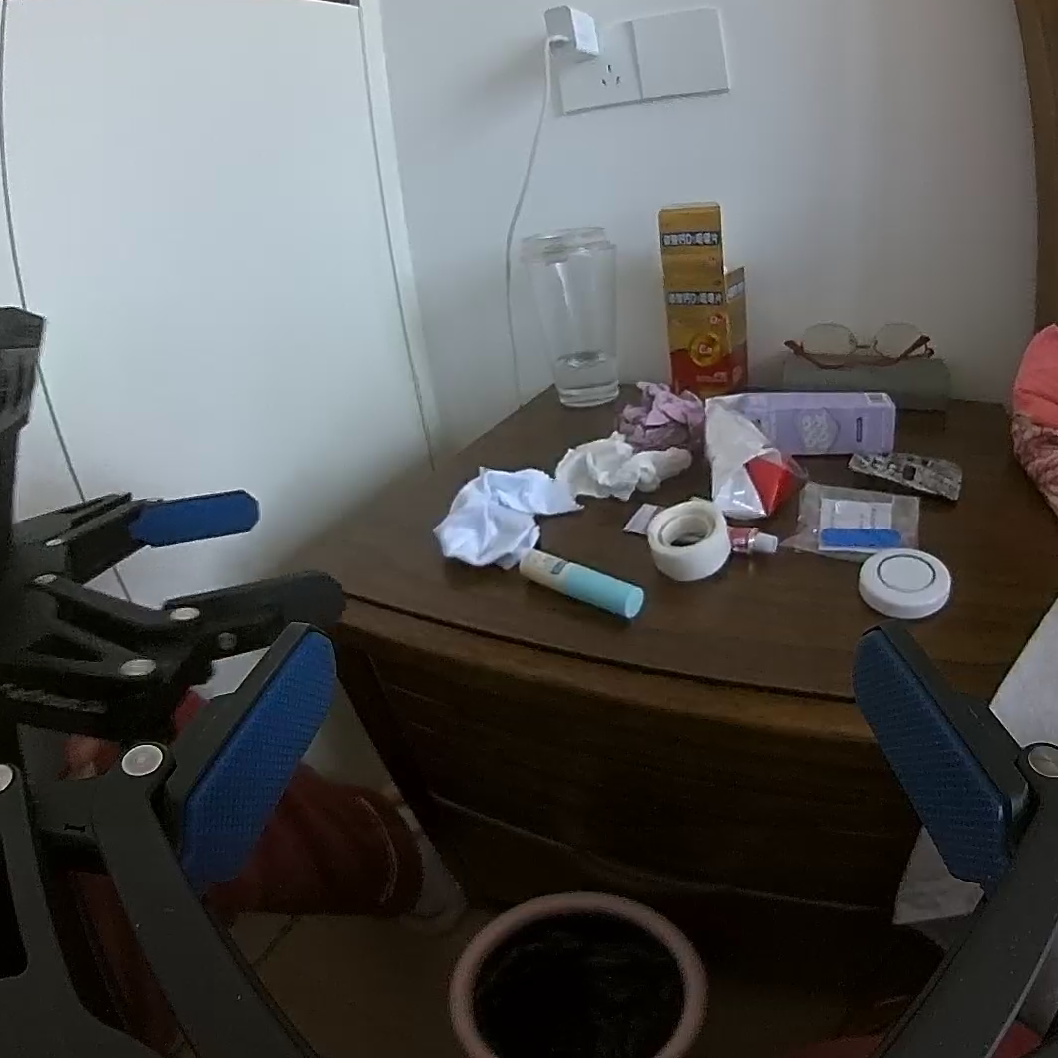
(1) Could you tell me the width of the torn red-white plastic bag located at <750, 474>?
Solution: 4.4 centimetres
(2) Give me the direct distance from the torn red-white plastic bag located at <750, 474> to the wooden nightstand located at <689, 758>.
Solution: 17.3 centimetres
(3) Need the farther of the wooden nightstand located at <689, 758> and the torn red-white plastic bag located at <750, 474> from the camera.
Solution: The torn red-white plastic bag
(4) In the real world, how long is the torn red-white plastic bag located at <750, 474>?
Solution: 6.5 centimetres
